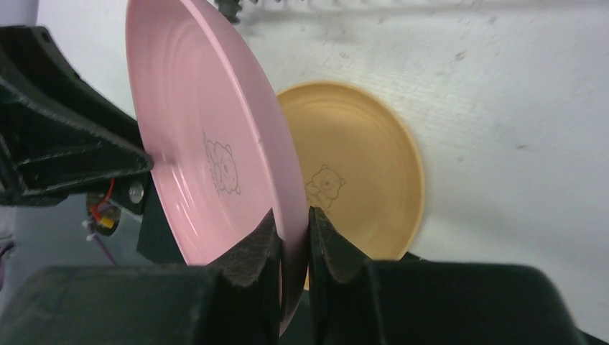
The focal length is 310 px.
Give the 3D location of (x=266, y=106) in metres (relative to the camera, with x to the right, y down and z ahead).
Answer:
(-0.012, -0.022, 0.106)

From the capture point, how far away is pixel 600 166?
0.730ft

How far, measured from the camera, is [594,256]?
226 millimetres

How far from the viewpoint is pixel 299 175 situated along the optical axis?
0.111m

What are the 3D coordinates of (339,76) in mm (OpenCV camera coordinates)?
(37, -94, 308)

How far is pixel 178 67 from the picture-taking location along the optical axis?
0.189 m

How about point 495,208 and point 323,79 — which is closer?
point 495,208

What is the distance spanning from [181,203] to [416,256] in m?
0.211

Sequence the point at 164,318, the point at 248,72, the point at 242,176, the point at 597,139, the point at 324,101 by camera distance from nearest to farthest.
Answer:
the point at 164,318 → the point at 248,72 → the point at 242,176 → the point at 597,139 → the point at 324,101

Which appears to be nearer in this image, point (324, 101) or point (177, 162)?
point (177, 162)

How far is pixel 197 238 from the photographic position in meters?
0.245

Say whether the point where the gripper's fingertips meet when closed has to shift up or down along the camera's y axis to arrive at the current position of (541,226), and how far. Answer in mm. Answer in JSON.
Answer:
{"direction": "down", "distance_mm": 24}

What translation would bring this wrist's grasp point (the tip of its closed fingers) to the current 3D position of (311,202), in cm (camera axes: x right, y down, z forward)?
(1.2, 1.3, 17.3)

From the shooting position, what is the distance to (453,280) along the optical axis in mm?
33

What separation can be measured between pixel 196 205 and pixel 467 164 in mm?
224

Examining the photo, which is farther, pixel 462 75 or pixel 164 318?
pixel 462 75

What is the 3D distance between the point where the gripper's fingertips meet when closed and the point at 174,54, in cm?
12.0

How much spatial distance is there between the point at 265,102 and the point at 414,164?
0.183 m

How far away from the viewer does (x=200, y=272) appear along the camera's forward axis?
0.034 metres

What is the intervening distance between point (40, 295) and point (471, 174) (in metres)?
0.284

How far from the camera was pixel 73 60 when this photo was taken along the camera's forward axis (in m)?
0.510

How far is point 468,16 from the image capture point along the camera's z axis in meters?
0.256

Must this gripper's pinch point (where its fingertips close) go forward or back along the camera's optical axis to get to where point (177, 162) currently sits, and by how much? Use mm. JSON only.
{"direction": "forward", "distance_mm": 94}

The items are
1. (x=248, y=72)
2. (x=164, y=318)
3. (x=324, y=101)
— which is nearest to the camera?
(x=164, y=318)

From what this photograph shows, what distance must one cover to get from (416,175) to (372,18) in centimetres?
15.4

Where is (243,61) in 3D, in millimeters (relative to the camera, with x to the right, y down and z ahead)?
(-20, -38, 107)

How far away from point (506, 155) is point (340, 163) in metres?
0.140
